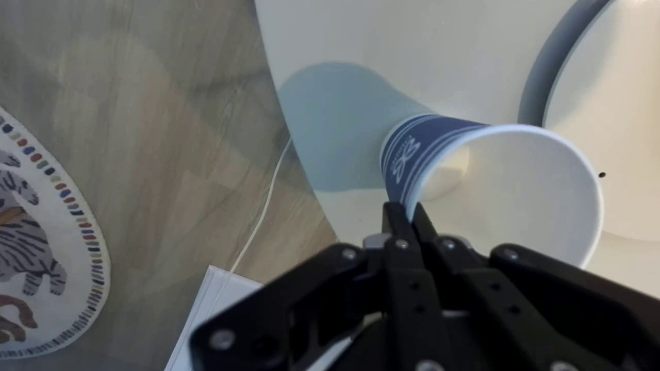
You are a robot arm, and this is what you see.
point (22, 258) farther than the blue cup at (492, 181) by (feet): 4
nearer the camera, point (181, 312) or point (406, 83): point (406, 83)
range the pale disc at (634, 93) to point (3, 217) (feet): 5
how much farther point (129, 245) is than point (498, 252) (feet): 4
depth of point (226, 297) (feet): 4
